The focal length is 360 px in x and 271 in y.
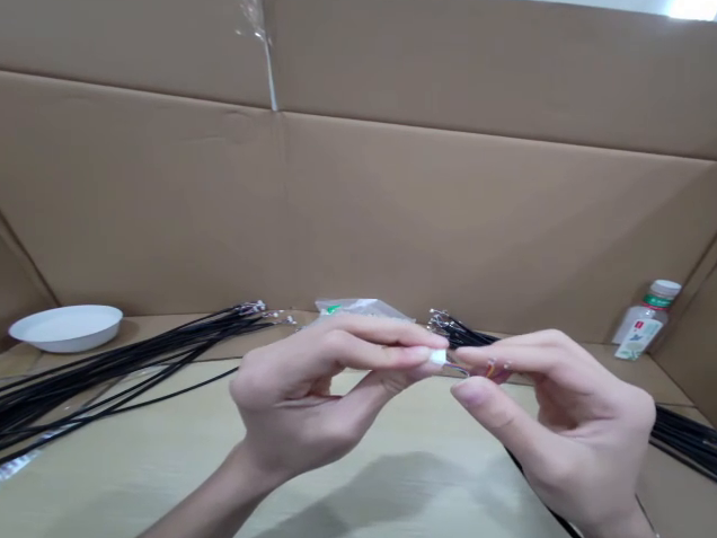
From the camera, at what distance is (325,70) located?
0.577 m

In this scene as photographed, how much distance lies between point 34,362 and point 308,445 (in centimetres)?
60.7

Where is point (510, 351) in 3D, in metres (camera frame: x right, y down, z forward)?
(0.067, 0.049, 0.143)

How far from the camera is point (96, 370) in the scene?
22.15 inches

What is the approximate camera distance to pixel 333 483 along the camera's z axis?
358mm

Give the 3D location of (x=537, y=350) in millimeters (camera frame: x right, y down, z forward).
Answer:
(80, 48, 142)

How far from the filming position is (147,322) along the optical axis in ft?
2.343

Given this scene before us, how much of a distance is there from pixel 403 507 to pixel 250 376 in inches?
12.69

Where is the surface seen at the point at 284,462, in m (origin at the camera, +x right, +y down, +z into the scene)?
(-0.034, 0.121, 0.164)

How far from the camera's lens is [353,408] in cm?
15.2

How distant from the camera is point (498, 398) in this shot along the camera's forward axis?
0.130m

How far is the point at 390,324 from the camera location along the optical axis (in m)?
0.154

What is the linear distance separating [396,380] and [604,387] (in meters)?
0.090

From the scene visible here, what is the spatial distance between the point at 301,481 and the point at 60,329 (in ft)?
1.460

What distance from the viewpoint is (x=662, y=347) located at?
54.5 cm

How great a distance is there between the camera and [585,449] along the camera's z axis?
0.393 ft
